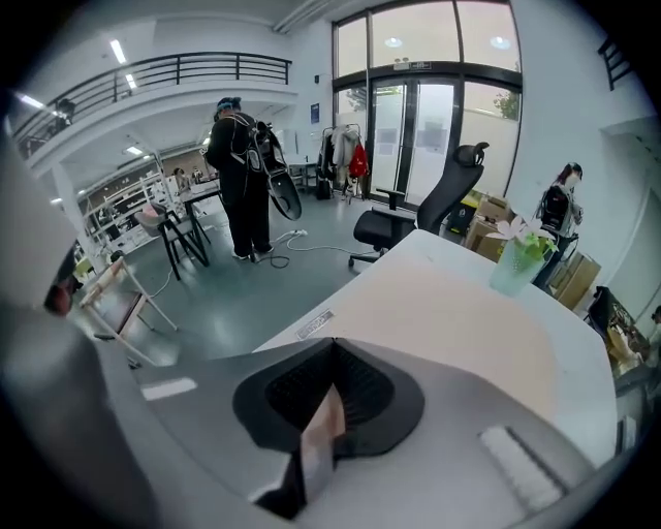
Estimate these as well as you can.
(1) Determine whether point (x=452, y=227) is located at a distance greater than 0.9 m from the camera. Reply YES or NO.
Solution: YES
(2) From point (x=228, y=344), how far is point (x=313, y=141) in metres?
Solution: 3.88 m
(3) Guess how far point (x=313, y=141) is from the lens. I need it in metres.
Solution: 2.96 m
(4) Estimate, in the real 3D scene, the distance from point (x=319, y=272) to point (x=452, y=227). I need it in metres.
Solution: 2.10 m
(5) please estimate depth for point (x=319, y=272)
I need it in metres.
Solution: 1.35 m
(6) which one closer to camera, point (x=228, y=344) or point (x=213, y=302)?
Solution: point (x=228, y=344)
